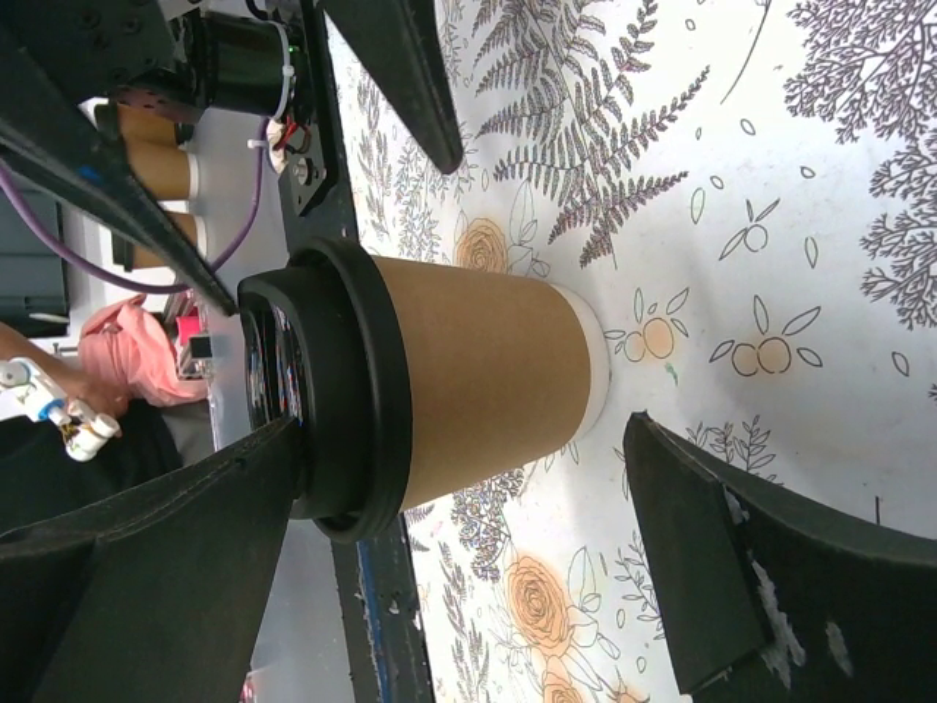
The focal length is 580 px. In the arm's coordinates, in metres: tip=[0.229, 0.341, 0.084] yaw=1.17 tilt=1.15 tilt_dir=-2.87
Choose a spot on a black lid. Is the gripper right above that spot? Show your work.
Black lid: at (346, 362)
Spot straight below the gripper: (463, 431)
Offset right in the picture ≈ -0.006 m
Offset up in the picture ≈ 0.019 m
Picture right, in the arm's axes = (cos(yaw), sin(yaw)) = (cos(1.17), sin(1.17)) = (0.390, 0.921)
Picture up, in the arm's axes = (-sin(yaw), cos(yaw)) = (-0.921, 0.390)
Move = offset right × picture right + offset up × picture up = -0.006 × (0.390, 0.921) + 0.019 × (-0.921, 0.390) = (-0.020, 0.002) m
New position = tip + move = (0.229, 0.341) + (-0.020, 0.002) = (0.209, 0.343) m
Length of the move = √((-0.020)² + 0.002²) = 0.02010 m
Lined up (within 0.02 m)? 0.02010 ≥ 0.02, so no
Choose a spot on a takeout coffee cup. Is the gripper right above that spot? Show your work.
Takeout coffee cup: at (428, 377)
Spot straight below the gripper: (463, 431)
Offset right in the picture ≈ -0.002 m
Offset up in the picture ≈ 0.015 m
Picture right, in the arm's axes = (cos(yaw), sin(yaw)) = (cos(1.17), sin(1.17)) = (0.390, 0.921)
Picture up, in the arm's axes = (-sin(yaw), cos(yaw)) = (-0.921, 0.390)
Move = offset right × picture right + offset up × picture up = -0.002 × (0.390, 0.921) + 0.015 × (-0.921, 0.390) = (-0.015, 0.004) m
New position = tip + move = (0.229, 0.341) + (-0.015, 0.004) = (0.214, 0.345) m
Length of the move = √((-0.015)² + 0.004²) = 0.016 m
Lined up (within 0.02 m)? 0.016 < 0.02, so yes
